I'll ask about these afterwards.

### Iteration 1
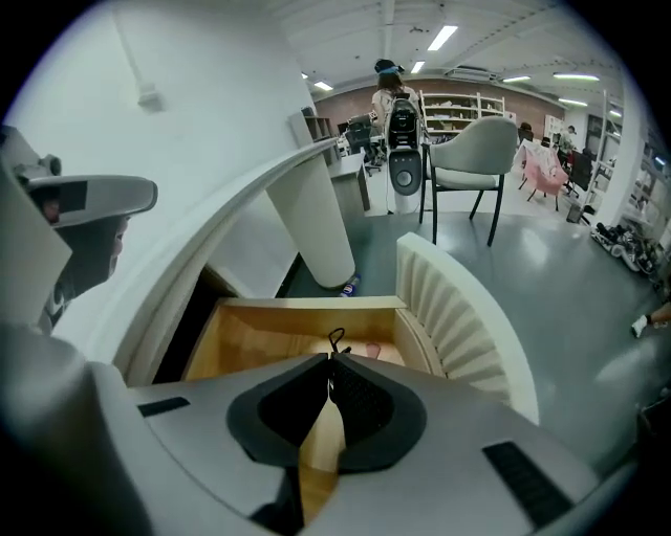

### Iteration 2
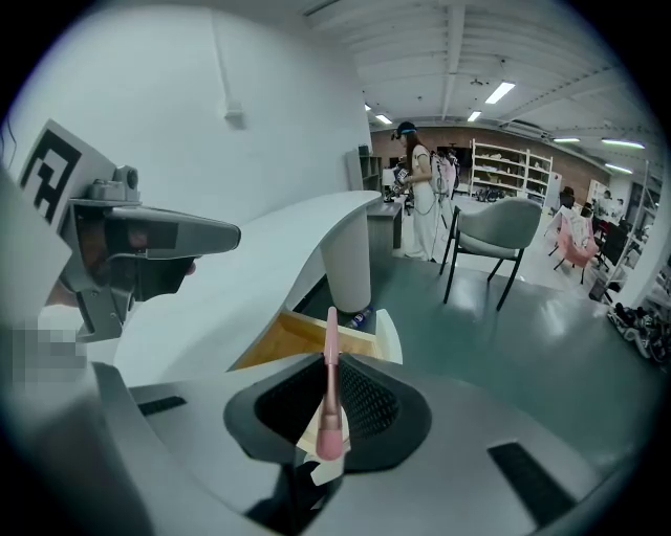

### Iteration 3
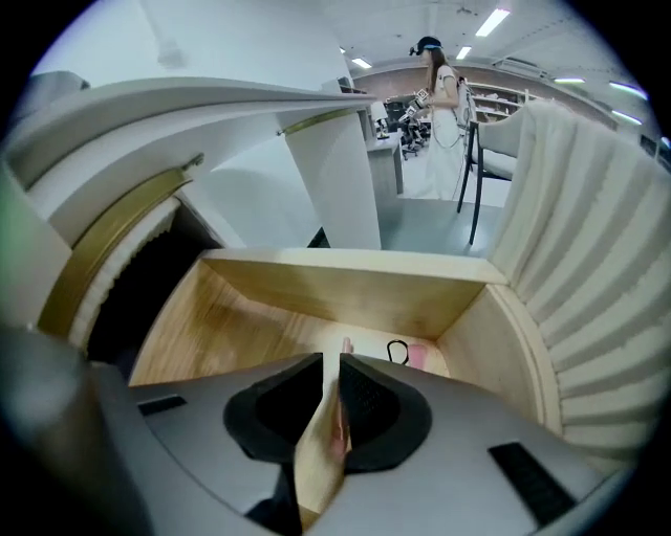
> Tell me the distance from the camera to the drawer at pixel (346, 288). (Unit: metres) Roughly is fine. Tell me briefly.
About 0.10 m.
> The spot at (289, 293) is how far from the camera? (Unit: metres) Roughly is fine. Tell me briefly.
0.15 m from the camera.
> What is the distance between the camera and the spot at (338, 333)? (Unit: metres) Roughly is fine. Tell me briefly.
Close to 0.16 m.
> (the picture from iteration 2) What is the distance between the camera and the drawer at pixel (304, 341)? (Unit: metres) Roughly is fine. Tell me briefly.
Maybe 0.40 m.
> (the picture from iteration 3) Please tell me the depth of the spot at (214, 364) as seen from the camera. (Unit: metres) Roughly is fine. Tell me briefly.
The depth is 0.17 m.
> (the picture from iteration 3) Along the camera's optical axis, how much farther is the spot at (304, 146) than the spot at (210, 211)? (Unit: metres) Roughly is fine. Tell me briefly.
0.28 m more distance.
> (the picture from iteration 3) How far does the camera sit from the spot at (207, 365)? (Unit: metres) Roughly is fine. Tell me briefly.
Looks like 0.17 m.
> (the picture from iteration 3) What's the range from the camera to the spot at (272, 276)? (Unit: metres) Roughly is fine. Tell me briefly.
The depth is 0.13 m.
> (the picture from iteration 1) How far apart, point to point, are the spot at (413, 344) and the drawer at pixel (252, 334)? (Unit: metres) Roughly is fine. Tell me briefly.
About 0.27 m apart.
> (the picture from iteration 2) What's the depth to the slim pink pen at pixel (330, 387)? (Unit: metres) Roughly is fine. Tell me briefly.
0.10 m, roughly.
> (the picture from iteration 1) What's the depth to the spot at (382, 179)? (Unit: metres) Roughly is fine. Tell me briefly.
2.58 m or so.
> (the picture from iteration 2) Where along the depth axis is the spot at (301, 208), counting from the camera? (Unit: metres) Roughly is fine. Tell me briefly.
That's 0.71 m.
